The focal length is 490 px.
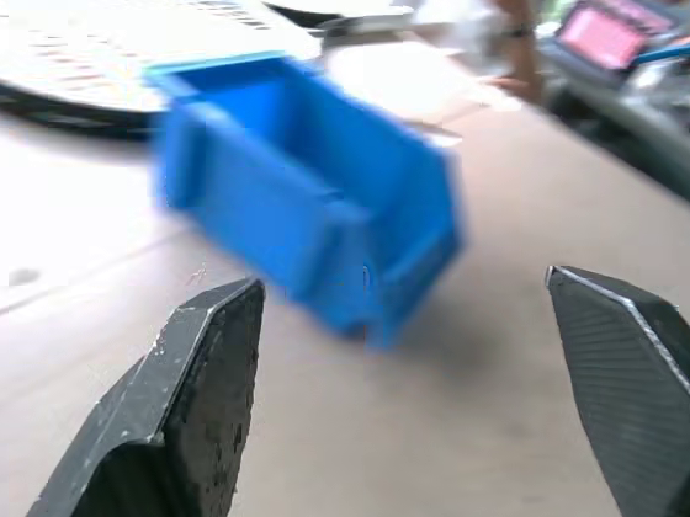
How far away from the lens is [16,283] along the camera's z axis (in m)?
0.21

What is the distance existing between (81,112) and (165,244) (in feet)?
0.31

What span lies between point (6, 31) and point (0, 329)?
0.24 m

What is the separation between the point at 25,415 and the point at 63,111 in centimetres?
17.7

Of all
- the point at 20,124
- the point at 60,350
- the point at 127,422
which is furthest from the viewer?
the point at 20,124

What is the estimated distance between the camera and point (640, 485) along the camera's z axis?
0.226 feet

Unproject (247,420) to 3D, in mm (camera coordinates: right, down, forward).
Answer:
(-18, 30, 89)

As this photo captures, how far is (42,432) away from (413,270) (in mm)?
166

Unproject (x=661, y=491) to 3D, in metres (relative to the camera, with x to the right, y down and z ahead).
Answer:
(0.044, 0.032, 0.064)

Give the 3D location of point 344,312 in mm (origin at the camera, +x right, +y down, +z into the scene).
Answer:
(0, 25, 227)

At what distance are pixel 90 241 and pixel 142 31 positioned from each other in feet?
0.82

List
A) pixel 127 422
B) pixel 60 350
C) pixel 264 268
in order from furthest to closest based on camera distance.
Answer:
1. pixel 264 268
2. pixel 60 350
3. pixel 127 422

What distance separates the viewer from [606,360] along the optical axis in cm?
7.8

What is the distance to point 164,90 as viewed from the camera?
0.724ft

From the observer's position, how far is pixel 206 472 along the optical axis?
68mm

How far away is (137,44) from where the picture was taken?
1.287 feet

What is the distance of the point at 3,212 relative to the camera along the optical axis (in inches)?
9.46

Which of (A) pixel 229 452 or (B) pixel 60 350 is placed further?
(B) pixel 60 350

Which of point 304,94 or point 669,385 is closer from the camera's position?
point 669,385

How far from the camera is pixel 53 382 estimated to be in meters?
0.19

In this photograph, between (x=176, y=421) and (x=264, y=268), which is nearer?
(x=176, y=421)

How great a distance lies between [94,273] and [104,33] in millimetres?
248

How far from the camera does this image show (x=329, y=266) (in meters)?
0.22
